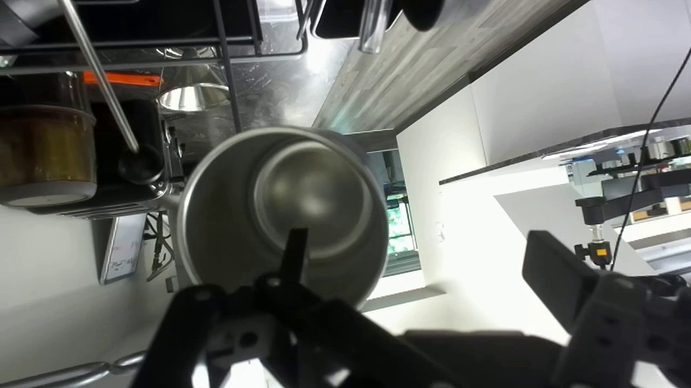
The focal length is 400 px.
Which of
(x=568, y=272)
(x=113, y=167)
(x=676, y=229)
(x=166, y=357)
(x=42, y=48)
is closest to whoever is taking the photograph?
(x=166, y=357)

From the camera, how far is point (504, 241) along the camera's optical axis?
3.772 meters

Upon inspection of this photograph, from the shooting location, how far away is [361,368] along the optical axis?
0.256ft

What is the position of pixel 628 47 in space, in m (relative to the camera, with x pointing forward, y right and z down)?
(2.574, 1.836, -0.964)

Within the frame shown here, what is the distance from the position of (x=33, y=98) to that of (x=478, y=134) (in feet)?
13.159

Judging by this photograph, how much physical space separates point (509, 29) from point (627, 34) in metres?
0.836

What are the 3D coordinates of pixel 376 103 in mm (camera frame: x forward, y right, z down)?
(4732, 365, -1099)

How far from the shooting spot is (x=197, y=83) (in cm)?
52.6

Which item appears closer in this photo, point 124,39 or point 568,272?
point 568,272

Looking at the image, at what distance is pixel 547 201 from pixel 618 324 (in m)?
4.217

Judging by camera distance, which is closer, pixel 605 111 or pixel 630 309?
pixel 630 309

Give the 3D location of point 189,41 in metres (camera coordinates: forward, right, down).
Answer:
(0.276, -0.108, -0.108)

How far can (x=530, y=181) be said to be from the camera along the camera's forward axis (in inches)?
154.70

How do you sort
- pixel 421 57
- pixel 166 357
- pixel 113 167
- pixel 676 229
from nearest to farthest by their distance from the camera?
pixel 166 357
pixel 113 167
pixel 421 57
pixel 676 229

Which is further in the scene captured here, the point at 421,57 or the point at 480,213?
the point at 480,213

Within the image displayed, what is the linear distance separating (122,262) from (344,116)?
412.5 cm

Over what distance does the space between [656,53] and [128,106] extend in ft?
10.371

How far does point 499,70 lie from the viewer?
11.871ft

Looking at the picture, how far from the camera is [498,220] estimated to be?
151.53 inches

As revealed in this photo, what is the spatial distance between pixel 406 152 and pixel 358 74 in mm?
2393

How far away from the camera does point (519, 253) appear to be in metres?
3.585

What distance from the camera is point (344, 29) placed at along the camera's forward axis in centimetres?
28.8

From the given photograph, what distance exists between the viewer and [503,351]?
90 millimetres
